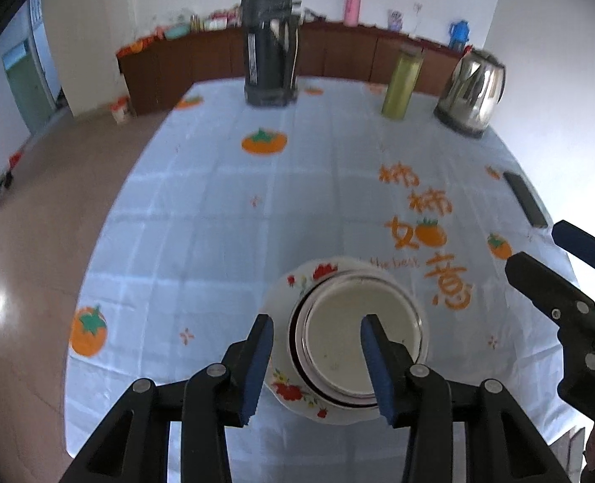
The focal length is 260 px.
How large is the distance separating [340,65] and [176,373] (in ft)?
7.708

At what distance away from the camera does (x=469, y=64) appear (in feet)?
1.349

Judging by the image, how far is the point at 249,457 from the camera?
0.204 metres

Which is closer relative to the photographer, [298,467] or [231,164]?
[298,467]

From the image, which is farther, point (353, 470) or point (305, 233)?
point (305, 233)

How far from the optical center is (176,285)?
0.318 m

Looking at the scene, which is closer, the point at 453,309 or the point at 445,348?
the point at 445,348

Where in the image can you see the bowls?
[361, 345]

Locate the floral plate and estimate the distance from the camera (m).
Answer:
(289, 385), 0.220 m

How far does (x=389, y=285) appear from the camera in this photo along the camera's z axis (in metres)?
0.220

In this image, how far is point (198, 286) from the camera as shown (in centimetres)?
31.8

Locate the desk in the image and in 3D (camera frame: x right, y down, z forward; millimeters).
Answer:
[212,226], at (-127, -23, 370)

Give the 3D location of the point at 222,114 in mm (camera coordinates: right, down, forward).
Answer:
(-184, -308, 552)

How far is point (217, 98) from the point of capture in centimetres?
61.0

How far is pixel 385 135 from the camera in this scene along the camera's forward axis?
20.04 inches

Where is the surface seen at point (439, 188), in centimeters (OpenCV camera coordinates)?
(26.3, -10.2, 42.2)

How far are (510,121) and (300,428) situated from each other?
2568 mm

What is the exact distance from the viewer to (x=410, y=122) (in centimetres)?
55.5

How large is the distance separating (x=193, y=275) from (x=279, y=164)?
9.58 inches

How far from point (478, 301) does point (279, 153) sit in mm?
421
